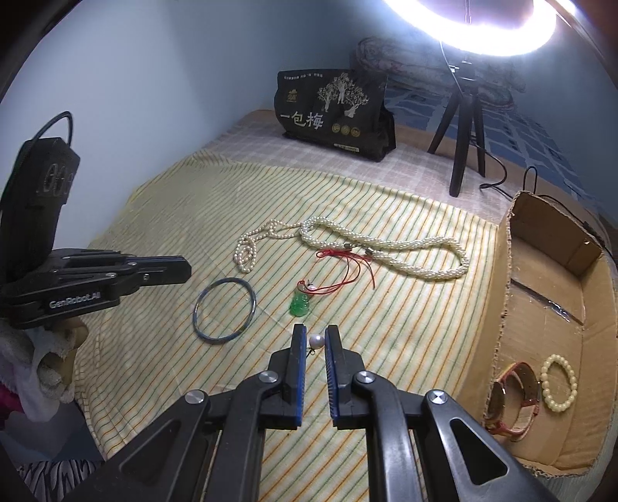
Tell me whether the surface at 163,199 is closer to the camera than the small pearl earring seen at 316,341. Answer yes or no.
no
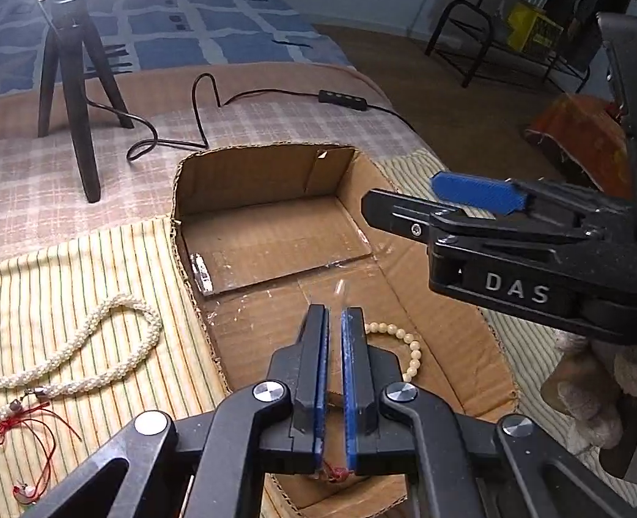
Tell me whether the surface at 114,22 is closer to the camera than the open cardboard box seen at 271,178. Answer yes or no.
no
